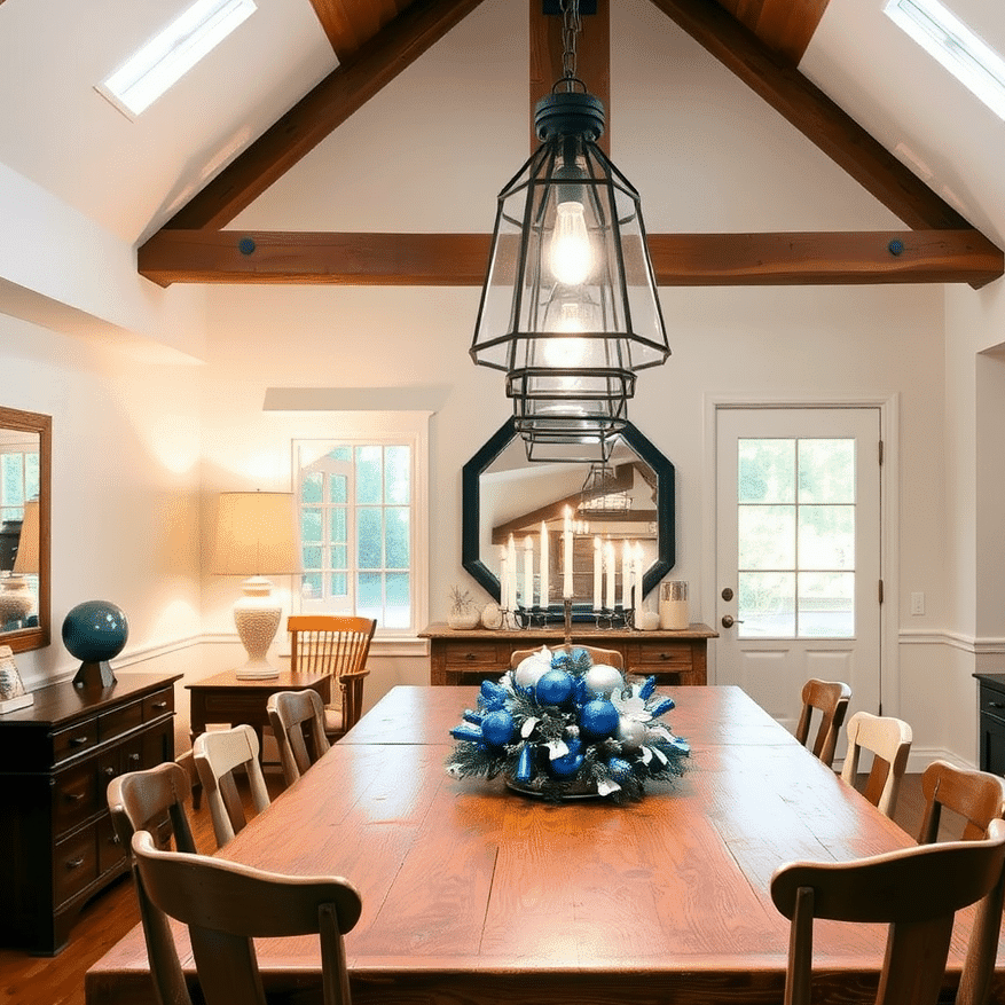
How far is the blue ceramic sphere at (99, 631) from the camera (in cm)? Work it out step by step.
Opposite edges: (61, 630), (128, 630)
True size ≈ 27.2 cm
Size in pixels = 128 - 61 = 67 px
Focal length ≈ 1150 px
Depth = focal length · true size / size in pixels = 1150 · 27.2 / 67 = 466.9 cm
